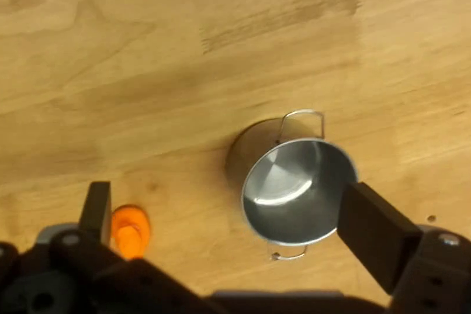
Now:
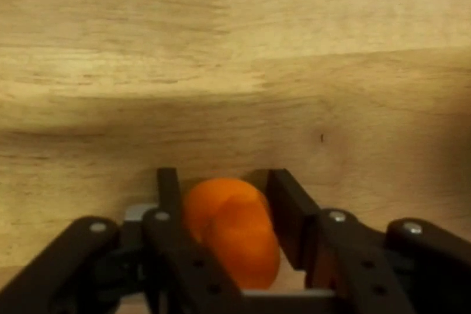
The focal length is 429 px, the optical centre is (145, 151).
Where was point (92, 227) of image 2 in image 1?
on the gripper
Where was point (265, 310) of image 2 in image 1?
on the gripper
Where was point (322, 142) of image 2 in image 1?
[153, 189]
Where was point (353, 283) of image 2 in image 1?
on the gripper
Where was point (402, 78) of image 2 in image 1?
[180, 159]
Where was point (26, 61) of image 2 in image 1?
[26, 185]
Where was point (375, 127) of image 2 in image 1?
[174, 179]
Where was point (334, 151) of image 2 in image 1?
[159, 192]
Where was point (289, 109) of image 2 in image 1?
[136, 180]
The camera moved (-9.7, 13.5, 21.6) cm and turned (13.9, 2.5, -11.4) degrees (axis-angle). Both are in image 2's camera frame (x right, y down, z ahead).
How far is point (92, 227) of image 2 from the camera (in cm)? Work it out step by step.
Same point in image 1: it moves with the camera, so can't triangulate
Depth by eye ≈ 11.6 cm
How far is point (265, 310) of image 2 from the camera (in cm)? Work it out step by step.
Same point in image 1: it moves with the camera, so can't triangulate
Depth by eye ≈ 9.0 cm
